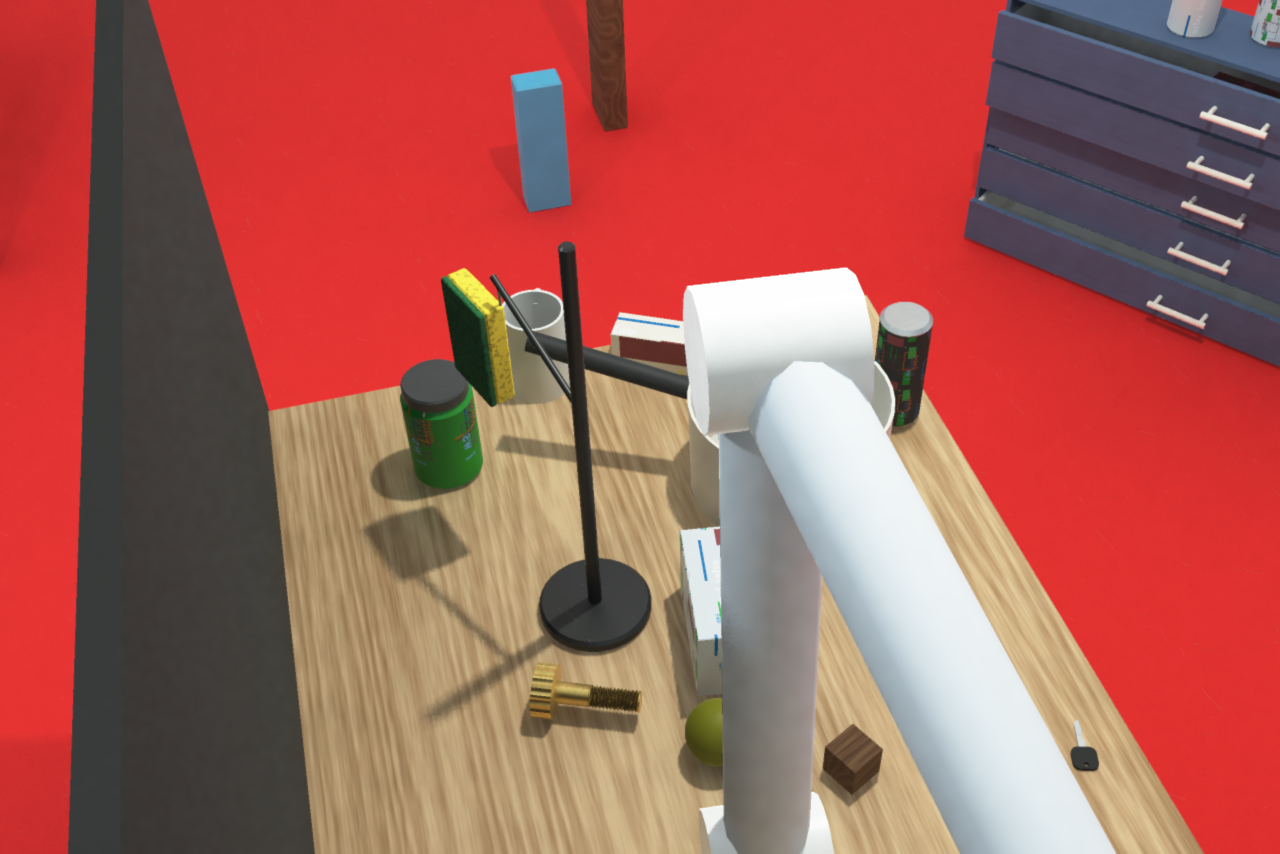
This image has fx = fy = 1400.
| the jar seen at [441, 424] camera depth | 137cm. |
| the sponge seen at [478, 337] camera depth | 121cm. |
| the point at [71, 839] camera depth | 55cm. |
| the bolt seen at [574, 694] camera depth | 122cm. |
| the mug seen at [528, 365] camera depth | 149cm. |
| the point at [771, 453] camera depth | 72cm. |
